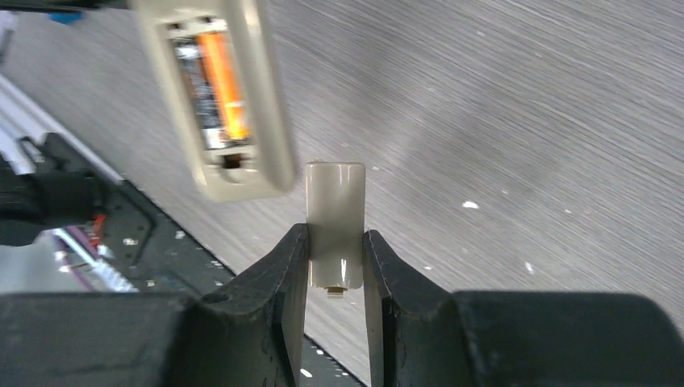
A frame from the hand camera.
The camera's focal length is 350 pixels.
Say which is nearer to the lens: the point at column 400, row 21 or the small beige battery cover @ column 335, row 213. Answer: The small beige battery cover @ column 335, row 213
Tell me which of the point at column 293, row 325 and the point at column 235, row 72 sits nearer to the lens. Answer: The point at column 293, row 325
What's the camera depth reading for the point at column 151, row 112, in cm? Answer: 38.2 centimetres
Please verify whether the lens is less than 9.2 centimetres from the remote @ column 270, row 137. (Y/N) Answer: N
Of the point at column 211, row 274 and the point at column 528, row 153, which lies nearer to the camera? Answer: The point at column 528, row 153
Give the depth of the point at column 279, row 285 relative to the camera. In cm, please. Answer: 8.4 centimetres
